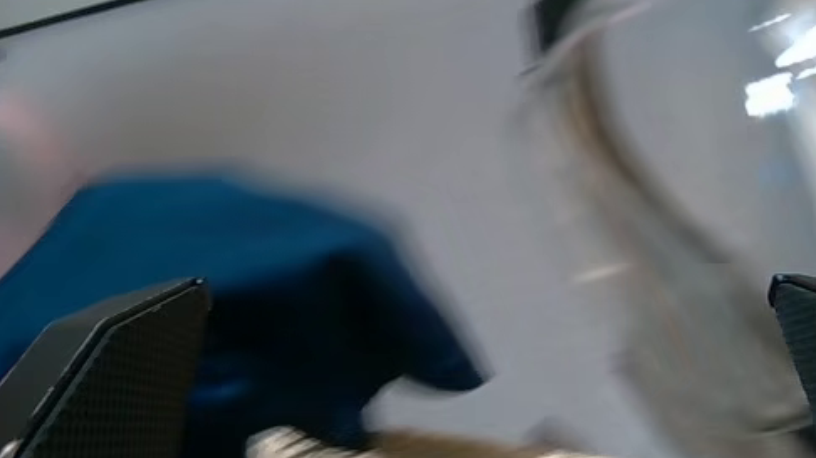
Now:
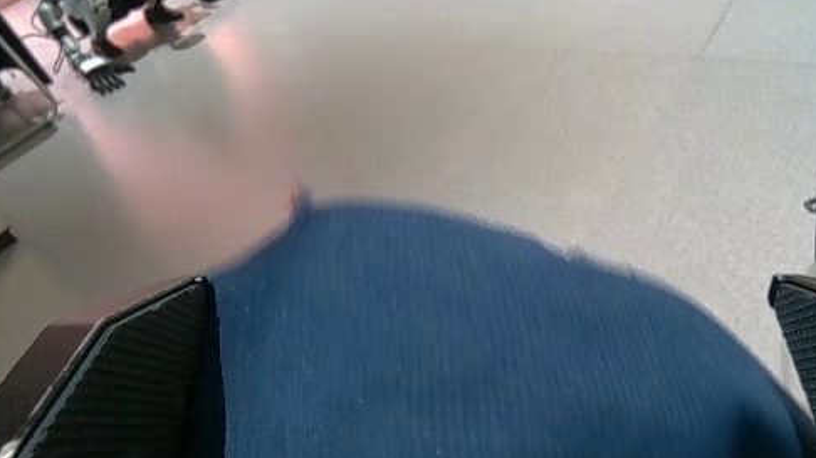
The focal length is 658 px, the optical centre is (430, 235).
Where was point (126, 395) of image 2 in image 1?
on the gripper
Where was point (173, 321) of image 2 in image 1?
on the gripper
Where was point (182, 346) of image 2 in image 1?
on the gripper
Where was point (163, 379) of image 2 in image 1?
on the gripper
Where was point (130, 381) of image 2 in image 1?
on the gripper
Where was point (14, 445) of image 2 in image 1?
on the gripper
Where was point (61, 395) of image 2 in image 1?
on the gripper
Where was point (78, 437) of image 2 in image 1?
on the gripper
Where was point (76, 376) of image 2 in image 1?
on the gripper
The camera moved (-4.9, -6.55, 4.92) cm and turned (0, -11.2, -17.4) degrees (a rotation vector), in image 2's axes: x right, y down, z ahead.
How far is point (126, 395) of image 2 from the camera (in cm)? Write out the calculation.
Match in image 1: it moves with the camera, so can't triangulate
Depth ≈ 8.2 cm
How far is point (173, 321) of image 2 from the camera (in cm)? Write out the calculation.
Match in image 1: it moves with the camera, so can't triangulate
Depth ≈ 9.5 cm
